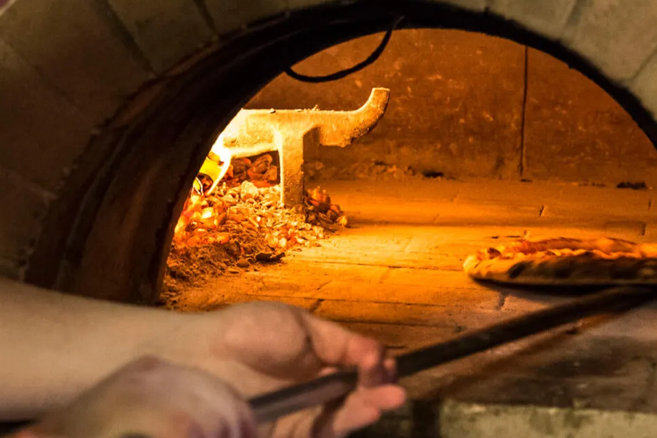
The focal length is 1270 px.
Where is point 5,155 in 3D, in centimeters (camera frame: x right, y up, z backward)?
(-42, 8, -164)

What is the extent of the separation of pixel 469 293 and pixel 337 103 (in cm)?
170

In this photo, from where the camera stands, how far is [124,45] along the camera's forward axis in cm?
163

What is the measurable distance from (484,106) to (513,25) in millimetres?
2108

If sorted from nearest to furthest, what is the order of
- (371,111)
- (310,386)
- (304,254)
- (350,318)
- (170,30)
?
(310,386) → (170,30) → (350,318) → (304,254) → (371,111)

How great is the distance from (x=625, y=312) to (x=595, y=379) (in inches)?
16.1

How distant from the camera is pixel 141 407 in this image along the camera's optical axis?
931mm

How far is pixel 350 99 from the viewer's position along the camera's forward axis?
387 centimetres

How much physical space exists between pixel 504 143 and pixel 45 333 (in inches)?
106

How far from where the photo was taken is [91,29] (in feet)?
5.33

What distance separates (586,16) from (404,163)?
7.52 feet

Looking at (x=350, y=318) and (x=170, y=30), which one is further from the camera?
(x=350, y=318)

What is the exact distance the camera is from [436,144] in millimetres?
3824

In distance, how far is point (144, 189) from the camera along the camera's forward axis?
2.04 meters

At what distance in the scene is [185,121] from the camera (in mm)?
2002

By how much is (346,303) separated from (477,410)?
58cm

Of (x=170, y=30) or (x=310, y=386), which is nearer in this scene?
(x=310, y=386)

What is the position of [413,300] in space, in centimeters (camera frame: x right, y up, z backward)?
(15, -14, -221)

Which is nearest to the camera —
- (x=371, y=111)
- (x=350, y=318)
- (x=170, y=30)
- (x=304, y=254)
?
(x=170, y=30)

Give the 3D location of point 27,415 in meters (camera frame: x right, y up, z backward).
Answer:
(-0.30, -0.20, -1.30)

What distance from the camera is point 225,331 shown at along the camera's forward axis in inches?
48.3

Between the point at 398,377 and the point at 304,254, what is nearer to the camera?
the point at 398,377

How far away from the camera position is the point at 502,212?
3200 millimetres
